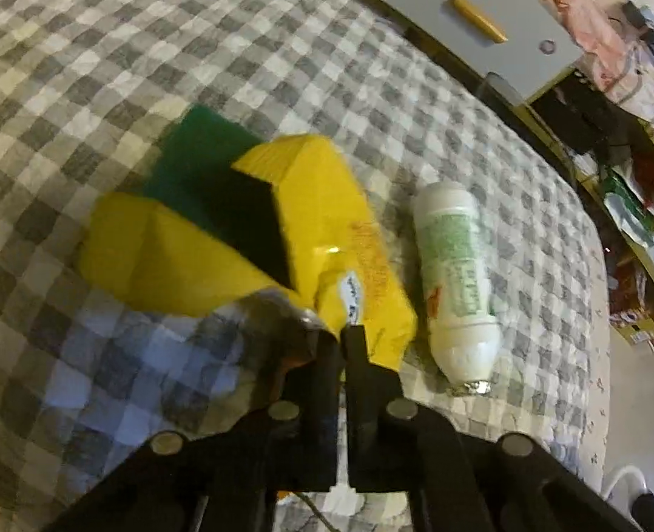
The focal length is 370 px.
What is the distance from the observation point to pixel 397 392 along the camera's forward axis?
3.55 inches

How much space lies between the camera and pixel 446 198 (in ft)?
0.621

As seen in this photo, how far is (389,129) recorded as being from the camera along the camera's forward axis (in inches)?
9.27

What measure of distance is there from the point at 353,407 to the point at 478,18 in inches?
26.48

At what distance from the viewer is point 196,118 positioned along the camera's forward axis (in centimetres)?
13.1

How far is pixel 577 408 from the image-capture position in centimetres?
23.6

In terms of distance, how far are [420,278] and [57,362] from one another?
0.182 metres

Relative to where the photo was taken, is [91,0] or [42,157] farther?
[91,0]

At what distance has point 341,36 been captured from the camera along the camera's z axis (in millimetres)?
245

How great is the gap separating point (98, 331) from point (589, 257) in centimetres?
43.3

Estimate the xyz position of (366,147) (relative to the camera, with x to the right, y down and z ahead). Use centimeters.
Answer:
(2.4, -7.2, 21.9)

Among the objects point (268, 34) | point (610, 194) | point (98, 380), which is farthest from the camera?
point (610, 194)

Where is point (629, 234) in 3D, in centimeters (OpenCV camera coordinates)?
(76.2, -6.7, 71.3)

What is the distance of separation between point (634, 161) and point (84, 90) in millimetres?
1094

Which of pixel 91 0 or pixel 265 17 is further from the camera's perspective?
pixel 265 17

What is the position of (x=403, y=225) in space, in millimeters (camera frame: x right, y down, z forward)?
(44, -23, 213)

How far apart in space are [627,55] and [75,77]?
2.844 feet

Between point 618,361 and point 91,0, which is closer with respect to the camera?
point 91,0

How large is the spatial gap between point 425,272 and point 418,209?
36 millimetres

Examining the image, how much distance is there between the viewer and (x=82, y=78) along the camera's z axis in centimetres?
14.5

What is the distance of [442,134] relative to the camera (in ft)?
0.860

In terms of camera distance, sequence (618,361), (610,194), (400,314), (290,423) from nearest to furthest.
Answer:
1. (290,423)
2. (400,314)
3. (610,194)
4. (618,361)

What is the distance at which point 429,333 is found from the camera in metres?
0.178
